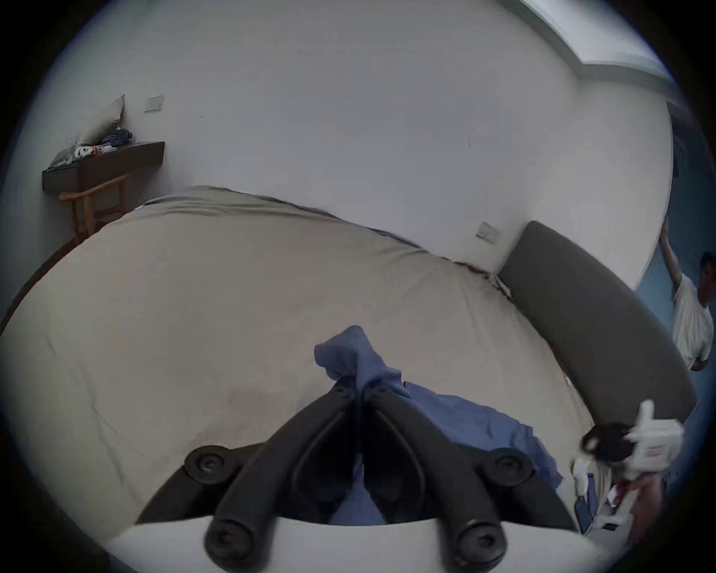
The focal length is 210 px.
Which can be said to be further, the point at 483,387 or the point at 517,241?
the point at 517,241

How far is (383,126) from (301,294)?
33.68 inches

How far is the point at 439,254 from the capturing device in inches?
47.26

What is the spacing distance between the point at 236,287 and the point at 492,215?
1.32 meters

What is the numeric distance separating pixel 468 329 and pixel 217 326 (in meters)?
0.69

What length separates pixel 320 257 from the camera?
2.177 feet

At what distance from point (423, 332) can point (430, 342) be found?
3.3cm

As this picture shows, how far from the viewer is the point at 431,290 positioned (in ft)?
2.51

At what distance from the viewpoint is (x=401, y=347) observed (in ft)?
1.53

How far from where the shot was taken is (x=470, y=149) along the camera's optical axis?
2.782ft

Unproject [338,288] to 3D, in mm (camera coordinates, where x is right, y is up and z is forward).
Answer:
(-53, -3, 562)

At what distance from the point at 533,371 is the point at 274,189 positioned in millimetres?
1373

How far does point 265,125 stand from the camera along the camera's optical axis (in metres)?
0.74

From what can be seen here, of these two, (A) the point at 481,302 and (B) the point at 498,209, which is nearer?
(A) the point at 481,302

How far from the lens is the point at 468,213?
1.06 meters

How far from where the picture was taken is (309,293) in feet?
1.66

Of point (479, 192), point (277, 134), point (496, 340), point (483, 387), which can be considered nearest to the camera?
point (483, 387)

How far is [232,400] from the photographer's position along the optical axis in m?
0.24

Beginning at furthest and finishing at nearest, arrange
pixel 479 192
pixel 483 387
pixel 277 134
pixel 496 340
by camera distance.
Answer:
pixel 479 192 → pixel 277 134 → pixel 496 340 → pixel 483 387

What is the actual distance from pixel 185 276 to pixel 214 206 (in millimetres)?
482

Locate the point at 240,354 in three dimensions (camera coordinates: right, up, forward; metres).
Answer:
(-0.198, -0.113, 0.309)

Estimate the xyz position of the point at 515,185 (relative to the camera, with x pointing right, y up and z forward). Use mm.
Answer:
(935, 610, 941)

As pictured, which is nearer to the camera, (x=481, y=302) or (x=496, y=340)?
(x=496, y=340)
